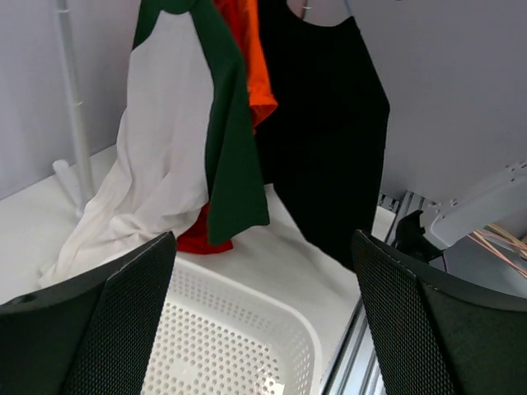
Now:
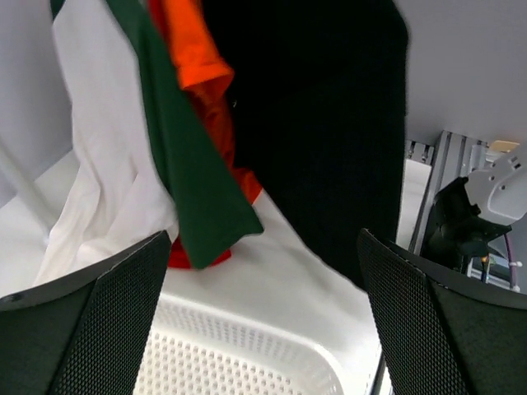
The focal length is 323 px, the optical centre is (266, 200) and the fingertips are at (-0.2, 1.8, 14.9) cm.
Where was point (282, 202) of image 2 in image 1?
[291, 204]
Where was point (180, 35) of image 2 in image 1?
[254, 75]
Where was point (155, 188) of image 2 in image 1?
[198, 175]
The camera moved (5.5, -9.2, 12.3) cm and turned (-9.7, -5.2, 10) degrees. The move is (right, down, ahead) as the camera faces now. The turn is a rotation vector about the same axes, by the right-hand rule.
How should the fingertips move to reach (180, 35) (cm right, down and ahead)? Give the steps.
In image 1: (254, 75)
Lens distortion: small
Without the rotation = (254, 75) rotated by (9.7, 5.2, -10) degrees = (255, 10)
Disparity in x = 255 - 180 = 75 px
Pixels from centre = 255 - 266 = -11 px
Depth = (focal length · move right - pixels from centre · move ahead) / disparity = (323 · 5.5 - (-11) · 12.3) / 75 = (1776.5 - (-135.3)) / 75 = 1911.8 / 75 = 25.5 cm
Right of the camera = (x - centre x) · depth / focal length = (180 - 266) · 25.5 / 323 = -6.8 cm
Down from the camera = (y - centre y) · depth / focal length = (35 - 200) · 25.5 / 323 = -13.0 cm
Offset = (right, down, depth) - fingertips = (-6.8, -13.0, 25.5) - (-0.2, 1.8, 14.9) = (-6.6, -14.8, 10.6) cm
If I closed now, would that point be between the fingertips? no
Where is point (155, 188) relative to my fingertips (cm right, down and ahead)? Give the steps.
In image 1: (198, 175)
Lens distortion: small
Without the rotation = (198, 175) rotated by (9.7, 5.2, -10) degrees = (219, 130)
Disparity in x = 219 - 155 = 64 px
Pixels from centre = 219 - 266 = -47 px
Depth = (focal length · move right - pixels from centre · move ahead) / disparity = (323 · 5.5 - (-47) · 12.3) / 64 = (1776.5 - (-578.1)) / 64 = 2354.6 / 64 = 36.8 cm
Right of the camera = (x - centre x) · depth / focal length = (155 - 266) · 36.8 / 323 = -12.6 cm
Down from the camera = (y - centre y) · depth / focal length = (188 - 200) · 36.8 / 323 = -1.4 cm
Offset = (right, down, depth) - fingertips = (-12.6, -1.4, 36.8) - (-0.2, 1.8, 14.9) = (-12.4, -3.2, 21.9) cm
If I closed now, would that point be between the fingertips? no
